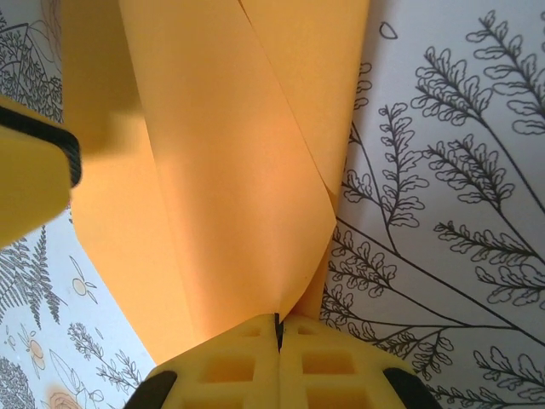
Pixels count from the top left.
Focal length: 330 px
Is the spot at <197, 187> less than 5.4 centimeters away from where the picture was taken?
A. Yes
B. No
B. No
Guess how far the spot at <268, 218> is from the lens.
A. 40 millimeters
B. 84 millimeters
B. 84 millimeters
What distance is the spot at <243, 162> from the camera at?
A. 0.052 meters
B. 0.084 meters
B. 0.084 meters
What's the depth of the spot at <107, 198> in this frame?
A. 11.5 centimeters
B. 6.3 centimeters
A. 11.5 centimeters
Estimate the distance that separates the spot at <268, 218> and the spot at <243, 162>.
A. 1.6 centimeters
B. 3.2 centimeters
A. 1.6 centimeters
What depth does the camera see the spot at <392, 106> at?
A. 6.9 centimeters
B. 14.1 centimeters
A. 6.9 centimeters
